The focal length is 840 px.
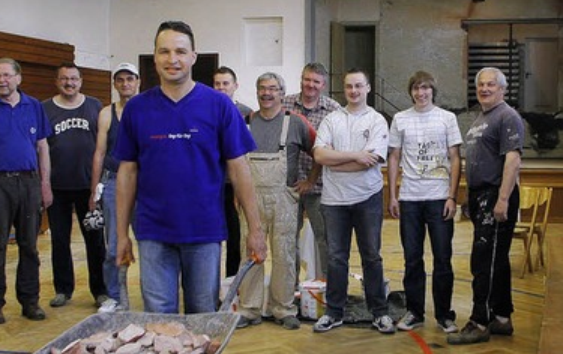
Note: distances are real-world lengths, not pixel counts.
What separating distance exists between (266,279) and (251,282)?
0.45 metres

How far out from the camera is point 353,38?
16663 millimetres

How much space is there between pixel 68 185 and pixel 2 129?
0.65 metres

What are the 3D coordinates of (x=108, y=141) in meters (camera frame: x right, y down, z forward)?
(-1.07, -0.22, 5.40)

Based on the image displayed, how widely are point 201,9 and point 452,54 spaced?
17.3 feet

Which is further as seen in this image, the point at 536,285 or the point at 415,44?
the point at 415,44

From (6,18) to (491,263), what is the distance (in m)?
8.78

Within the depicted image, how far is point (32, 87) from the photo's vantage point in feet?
39.5

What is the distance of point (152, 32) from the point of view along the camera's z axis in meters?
13.8

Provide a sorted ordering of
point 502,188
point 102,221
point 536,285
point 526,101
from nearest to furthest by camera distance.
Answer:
point 502,188, point 102,221, point 536,285, point 526,101

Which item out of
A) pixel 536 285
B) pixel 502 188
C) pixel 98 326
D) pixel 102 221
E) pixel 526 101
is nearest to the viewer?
pixel 98 326

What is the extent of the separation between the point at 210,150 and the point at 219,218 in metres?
0.28

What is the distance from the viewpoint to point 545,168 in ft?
37.3

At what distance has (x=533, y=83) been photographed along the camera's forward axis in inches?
632

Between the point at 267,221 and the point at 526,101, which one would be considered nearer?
the point at 267,221

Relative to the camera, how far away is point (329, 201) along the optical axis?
495 cm

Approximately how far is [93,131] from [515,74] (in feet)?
39.0

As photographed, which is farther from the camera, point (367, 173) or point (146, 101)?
point (367, 173)

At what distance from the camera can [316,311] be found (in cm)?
536

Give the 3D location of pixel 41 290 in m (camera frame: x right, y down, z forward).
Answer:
(-1.86, 0.89, 6.72)

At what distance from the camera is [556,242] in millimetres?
6698

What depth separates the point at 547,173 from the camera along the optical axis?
37.1 ft

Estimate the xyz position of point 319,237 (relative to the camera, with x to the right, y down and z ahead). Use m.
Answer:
(0.25, 0.40, 5.50)
